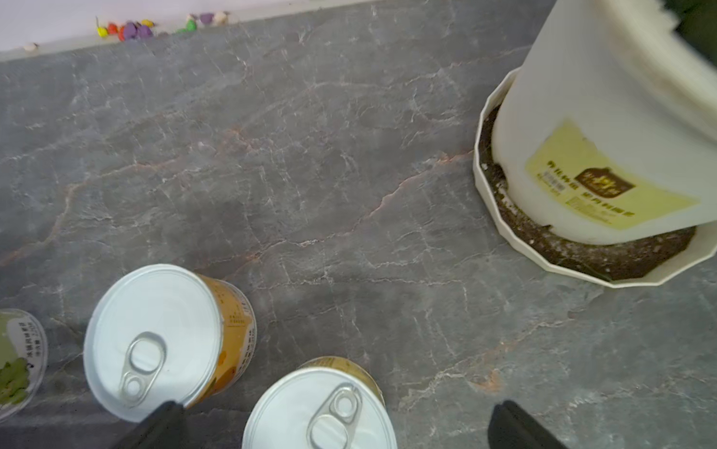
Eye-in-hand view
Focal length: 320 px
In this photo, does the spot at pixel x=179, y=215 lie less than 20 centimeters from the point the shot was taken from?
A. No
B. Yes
A
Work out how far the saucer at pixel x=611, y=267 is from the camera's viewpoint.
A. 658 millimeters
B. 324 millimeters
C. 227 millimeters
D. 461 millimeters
C
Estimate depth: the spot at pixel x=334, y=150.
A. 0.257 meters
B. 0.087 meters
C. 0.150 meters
A
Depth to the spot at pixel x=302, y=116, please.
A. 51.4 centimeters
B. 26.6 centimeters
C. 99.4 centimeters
B
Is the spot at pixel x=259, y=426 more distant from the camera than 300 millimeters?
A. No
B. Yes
A
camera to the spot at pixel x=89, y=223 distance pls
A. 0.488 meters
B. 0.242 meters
B
